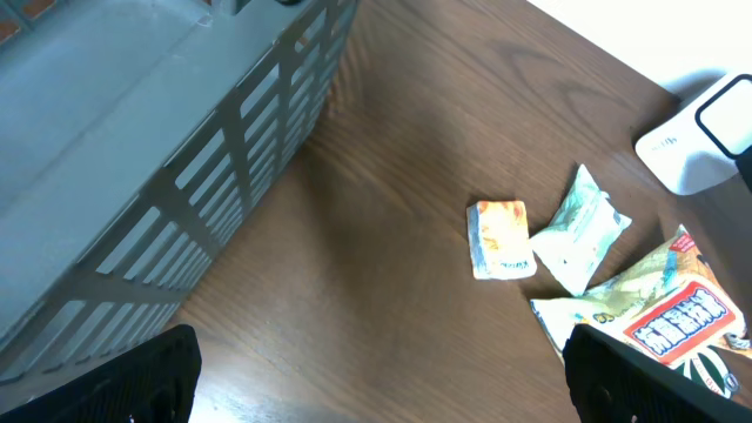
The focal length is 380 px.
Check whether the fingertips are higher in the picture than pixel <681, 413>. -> Yes.
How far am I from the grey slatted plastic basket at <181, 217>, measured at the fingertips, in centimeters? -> That's about 10.1cm.
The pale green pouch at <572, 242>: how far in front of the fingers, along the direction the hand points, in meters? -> The pale green pouch at <572, 242>: 0.251m.
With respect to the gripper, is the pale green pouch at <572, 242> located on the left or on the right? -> Right for the pale green pouch at <572, 242>.
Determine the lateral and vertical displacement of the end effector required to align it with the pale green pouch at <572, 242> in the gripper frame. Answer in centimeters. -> The gripper should go 19.0cm right and 11.8cm down.
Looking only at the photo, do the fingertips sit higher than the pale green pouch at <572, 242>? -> No.
